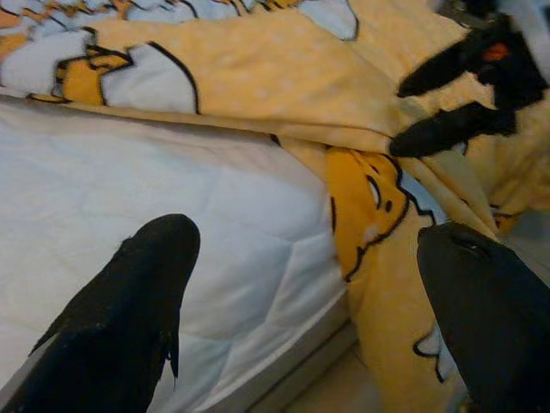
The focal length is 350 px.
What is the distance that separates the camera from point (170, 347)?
8.2cm

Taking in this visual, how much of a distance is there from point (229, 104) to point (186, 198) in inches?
3.98

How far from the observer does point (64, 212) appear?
0.342 m

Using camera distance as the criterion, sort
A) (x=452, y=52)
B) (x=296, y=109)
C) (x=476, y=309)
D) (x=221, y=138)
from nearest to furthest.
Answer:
(x=476, y=309), (x=452, y=52), (x=296, y=109), (x=221, y=138)

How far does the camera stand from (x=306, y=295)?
376mm

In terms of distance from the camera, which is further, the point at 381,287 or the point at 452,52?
the point at 381,287

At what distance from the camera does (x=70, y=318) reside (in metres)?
0.059

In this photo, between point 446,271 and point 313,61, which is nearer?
point 446,271

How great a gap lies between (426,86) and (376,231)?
0.135 meters

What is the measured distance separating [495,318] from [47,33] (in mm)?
646

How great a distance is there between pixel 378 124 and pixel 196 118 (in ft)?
0.591

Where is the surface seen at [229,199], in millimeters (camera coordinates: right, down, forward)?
(-49, -9, 349)

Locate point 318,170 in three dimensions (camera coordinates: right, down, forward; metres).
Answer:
(0.041, -0.038, 0.360)

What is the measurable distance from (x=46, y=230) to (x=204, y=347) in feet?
0.607

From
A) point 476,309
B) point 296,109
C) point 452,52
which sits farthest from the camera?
point 296,109

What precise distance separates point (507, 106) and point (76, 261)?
355 mm

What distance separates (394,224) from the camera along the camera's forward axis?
0.330 meters

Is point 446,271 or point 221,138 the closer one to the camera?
point 446,271

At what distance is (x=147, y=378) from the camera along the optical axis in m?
0.070

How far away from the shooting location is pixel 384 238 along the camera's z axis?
33.6cm

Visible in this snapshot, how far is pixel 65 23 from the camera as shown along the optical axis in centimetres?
53.0

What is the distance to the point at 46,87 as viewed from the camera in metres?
0.392

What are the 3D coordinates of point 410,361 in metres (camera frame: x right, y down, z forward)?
(0.147, 0.170, 0.393)
